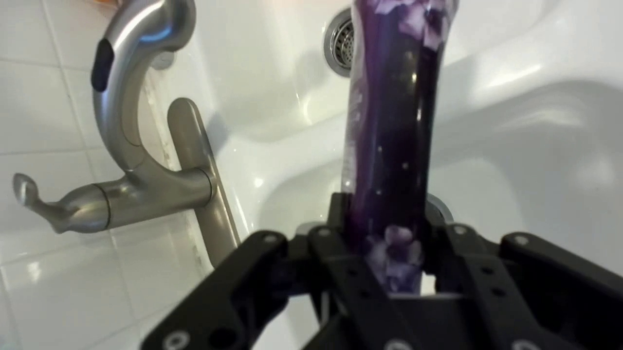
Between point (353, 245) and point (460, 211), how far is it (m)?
0.457 m
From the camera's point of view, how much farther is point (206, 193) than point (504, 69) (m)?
0.157 m
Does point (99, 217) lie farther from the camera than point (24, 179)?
Yes
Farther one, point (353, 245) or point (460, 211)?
Point (460, 211)
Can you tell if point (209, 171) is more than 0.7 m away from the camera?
No
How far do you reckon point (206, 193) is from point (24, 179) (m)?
0.240 m
